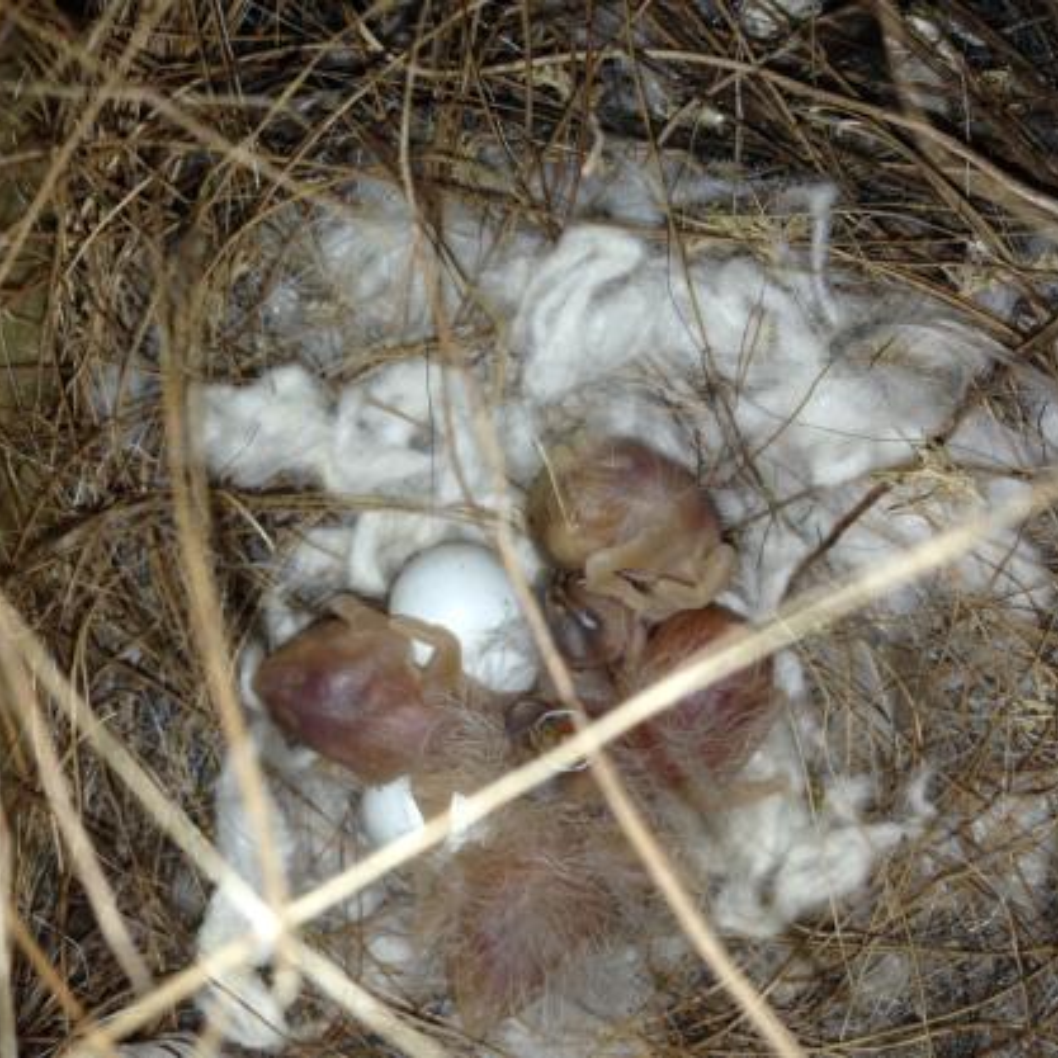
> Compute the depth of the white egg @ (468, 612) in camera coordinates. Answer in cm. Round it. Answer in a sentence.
The white egg @ (468, 612) appears at a camera distance of 17cm.
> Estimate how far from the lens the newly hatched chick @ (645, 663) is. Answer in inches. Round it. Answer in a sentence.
The distance between the lens and the newly hatched chick @ (645, 663) is 7in.
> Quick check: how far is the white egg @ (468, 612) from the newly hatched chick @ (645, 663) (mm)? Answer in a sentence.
The Euclidean distance from the white egg @ (468, 612) to the newly hatched chick @ (645, 663) measures 16mm.
